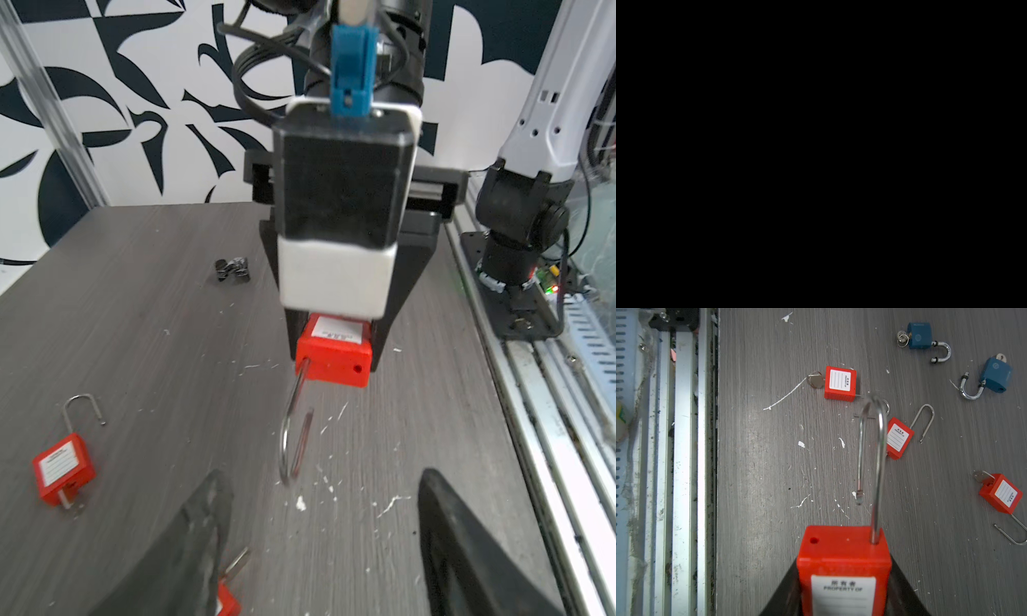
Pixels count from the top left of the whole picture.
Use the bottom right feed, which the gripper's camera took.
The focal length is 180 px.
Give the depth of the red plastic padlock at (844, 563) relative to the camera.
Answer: 0.069 m.
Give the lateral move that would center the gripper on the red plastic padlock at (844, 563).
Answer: Right by 0.001 m.
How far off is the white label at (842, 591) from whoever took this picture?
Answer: 0.073 m.
